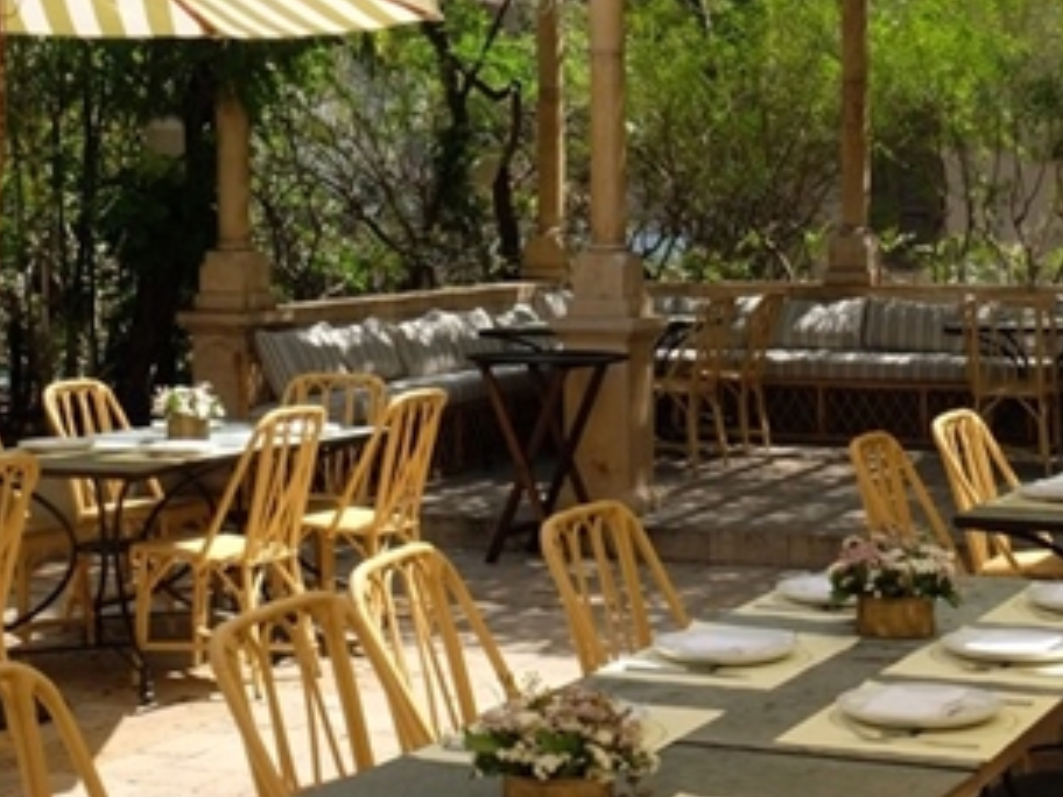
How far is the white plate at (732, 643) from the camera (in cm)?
401.2
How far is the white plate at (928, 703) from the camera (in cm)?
348.4
